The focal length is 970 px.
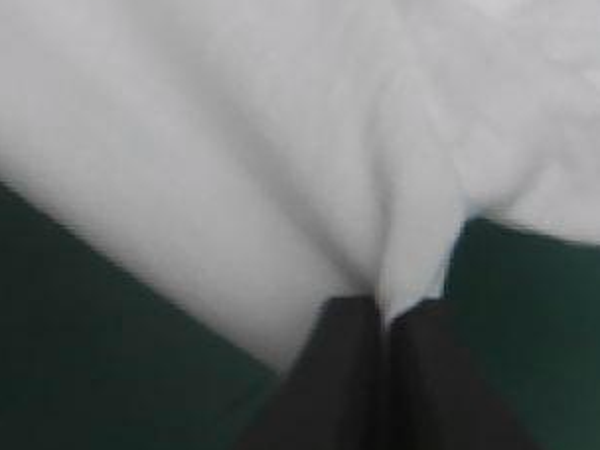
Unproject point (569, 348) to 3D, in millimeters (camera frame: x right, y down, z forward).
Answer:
(59, 27, 216)

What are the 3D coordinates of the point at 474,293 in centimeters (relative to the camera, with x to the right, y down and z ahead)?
(3.9, 1.5, 21.8)

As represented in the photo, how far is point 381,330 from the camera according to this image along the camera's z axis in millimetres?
113

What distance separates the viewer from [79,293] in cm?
23.1

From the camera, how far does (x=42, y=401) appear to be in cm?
23.5

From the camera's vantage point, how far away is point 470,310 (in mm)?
219

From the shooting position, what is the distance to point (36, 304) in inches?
9.17

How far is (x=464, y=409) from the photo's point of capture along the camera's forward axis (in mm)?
93

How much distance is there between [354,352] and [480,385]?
0.014 metres

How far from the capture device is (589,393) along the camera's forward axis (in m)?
0.216

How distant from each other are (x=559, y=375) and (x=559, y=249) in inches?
1.09

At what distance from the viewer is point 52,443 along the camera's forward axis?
23.5 centimetres

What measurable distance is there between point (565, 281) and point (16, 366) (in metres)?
0.126

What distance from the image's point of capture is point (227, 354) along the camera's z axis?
0.741 ft

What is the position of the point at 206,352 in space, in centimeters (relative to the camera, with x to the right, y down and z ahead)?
(-2.1, 2.8, 22.7)
